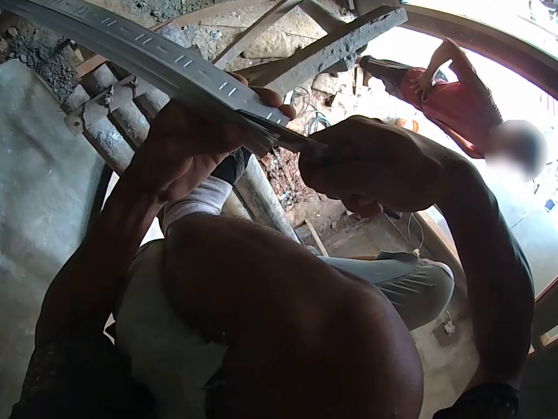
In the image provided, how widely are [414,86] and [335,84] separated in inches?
34.35

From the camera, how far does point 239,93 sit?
221 millimetres

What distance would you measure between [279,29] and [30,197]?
176.0 cm

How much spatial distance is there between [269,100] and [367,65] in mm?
1686

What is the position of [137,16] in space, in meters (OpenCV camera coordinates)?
(-0.774, -1.186, 1.177)

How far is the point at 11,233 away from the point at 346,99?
2.43 m

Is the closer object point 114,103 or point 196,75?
point 196,75

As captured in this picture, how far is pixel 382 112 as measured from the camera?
95.95 inches

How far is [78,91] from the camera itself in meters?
0.29

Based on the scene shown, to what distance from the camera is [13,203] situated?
26.90 inches

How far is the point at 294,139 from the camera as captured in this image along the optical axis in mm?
221

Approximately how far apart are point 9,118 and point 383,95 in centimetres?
276.5

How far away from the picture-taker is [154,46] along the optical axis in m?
0.20

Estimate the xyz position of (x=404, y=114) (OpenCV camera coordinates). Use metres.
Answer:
(1.340, -0.976, 2.528)

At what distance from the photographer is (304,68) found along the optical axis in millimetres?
493

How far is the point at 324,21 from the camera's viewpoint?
616 mm

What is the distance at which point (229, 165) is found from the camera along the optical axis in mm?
423

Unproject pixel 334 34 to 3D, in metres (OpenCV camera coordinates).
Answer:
(0.139, -0.382, 0.508)

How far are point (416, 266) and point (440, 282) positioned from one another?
5.3cm
